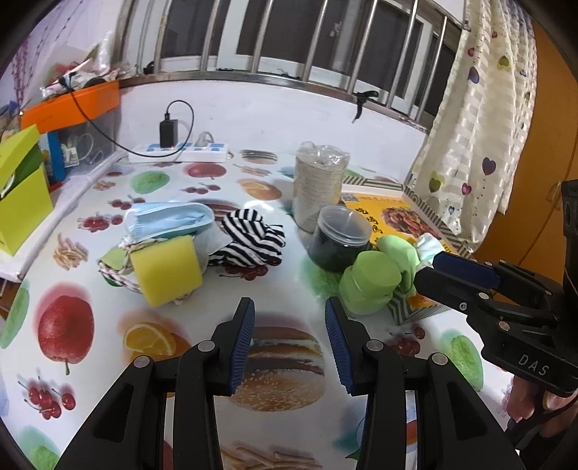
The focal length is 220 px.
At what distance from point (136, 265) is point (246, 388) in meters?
0.14

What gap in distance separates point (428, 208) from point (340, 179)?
284mm

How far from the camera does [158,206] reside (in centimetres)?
18.5

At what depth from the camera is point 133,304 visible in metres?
0.18

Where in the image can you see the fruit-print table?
(90,224)

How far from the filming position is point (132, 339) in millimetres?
157

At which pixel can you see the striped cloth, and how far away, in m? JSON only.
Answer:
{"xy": [253, 240], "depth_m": 0.236}

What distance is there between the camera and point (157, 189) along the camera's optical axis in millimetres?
345

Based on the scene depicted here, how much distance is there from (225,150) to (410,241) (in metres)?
0.44

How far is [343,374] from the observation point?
76 mm

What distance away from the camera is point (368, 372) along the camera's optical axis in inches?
2.65

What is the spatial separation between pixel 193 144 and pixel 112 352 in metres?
0.50

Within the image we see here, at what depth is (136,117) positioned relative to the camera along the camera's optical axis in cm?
44.6

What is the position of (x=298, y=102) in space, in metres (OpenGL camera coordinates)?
(0.029, 0.396, -0.523)

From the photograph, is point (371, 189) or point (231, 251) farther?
point (371, 189)

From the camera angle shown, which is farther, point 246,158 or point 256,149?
point 256,149

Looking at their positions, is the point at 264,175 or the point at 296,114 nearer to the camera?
the point at 264,175

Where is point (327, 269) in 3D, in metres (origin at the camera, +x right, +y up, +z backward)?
(0.050, -0.030, -0.279)

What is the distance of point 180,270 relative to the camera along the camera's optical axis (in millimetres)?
178
